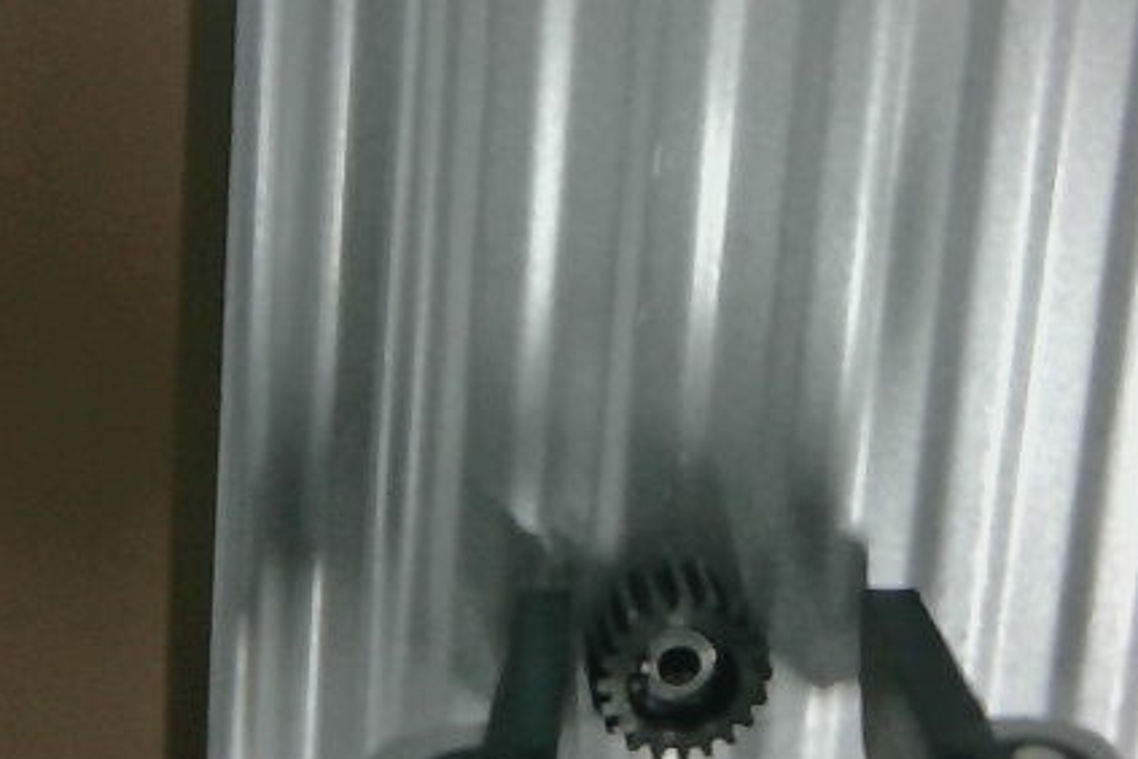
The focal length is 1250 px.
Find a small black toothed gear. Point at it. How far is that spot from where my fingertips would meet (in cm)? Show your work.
Where the fingertips would meet: at (716, 666), depth ≈ 16.0 cm
Small black toothed gear: at (681, 671), depth ≈ 15.2 cm
Forward = object depth − fingertip depth = 15.2 − 16.0 = -0.8 cm
Right of the fingertips ≈ -0.5 cm
Down from the fingertips ≈ -0.2 cm
Straight-line distance = √(forward² + right² + down²) = √((-0.8)² + (-0.5)² + (-0.2)²) = 1.0 cm
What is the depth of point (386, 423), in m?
0.155
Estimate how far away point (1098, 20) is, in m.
0.152
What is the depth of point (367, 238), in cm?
15.2
